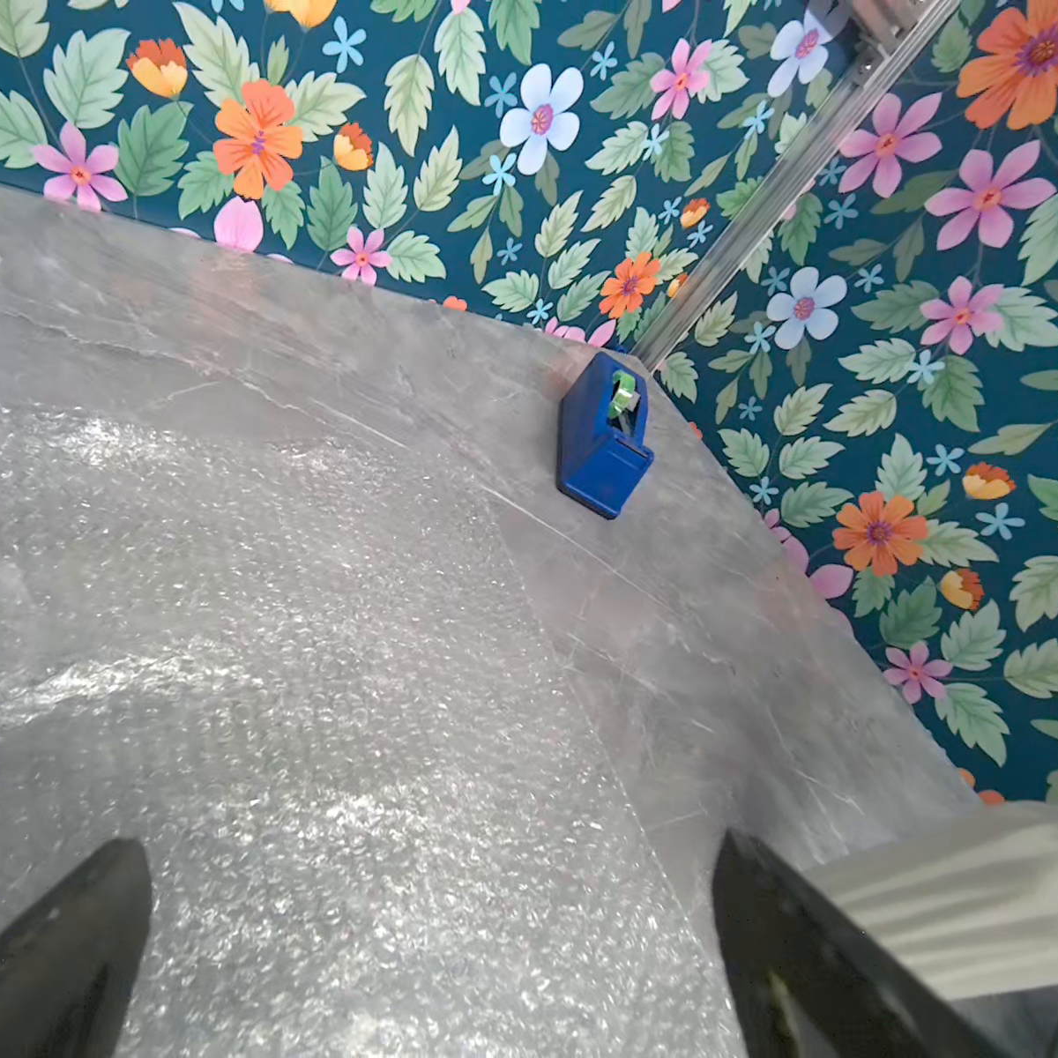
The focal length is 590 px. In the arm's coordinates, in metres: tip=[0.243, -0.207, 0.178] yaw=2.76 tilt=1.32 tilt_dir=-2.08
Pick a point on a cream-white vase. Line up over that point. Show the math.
Cream-white vase: pixel (1039, 894)
Where the gripper would land: (213, 1045)
Gap right in the image ≈ 0.276 m
Gap up in the image ≈ 0.044 m
Image right, in the arm's axes = (cos(yaw), sin(yaw)) = (cos(2.76), sin(2.76)) = (-0.928, 0.372)
Image up, in the arm's axes = (-sin(yaw), cos(yaw)) = (-0.372, -0.928)
Move = gap right × image right + gap up × image up = 0.276 × (-0.928, 0.372) + 0.044 × (-0.372, -0.928) = (-0.272, 0.062) m
Target = tip + move = (0.243, -0.207) + (-0.272, 0.062) = (-0.029, -0.145) m
Length of the move = √((-0.272)² + 0.062²) = 0.279 m
Lined up before the move (within 0.02 m)? 0.279 ≥ 0.02, so no
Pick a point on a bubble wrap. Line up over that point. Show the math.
Bubble wrap: pixel (280, 692)
Where the gripper would land: (213, 1045)
Gap right in the image ≈ -0.005 m (measured in the arm's xy plane; from this camera angle, the point appears right of the landing spot)
Gap up in the image ≈ 0.123 m
Image right, in the arm's axes = (cos(yaw), sin(yaw)) = (cos(2.76), sin(2.76)) = (-0.928, 0.372)
Image up, in the arm's axes = (-sin(yaw), cos(yaw)) = (-0.372, -0.928)
Move = gap right × image right + gap up × image up = -0.005 × (-0.928, 0.372) + 0.123 × (-0.372, -0.928) = (-0.041, -0.116) m
Target = tip + move = (0.243, -0.207) + (-0.041, -0.116) = (0.202, -0.323) m
Length of the move = √((-0.041)² + (-0.116)²) = 0.123 m
Lined up before the move (within 0.02 m)? 0.123 ≥ 0.02, so no
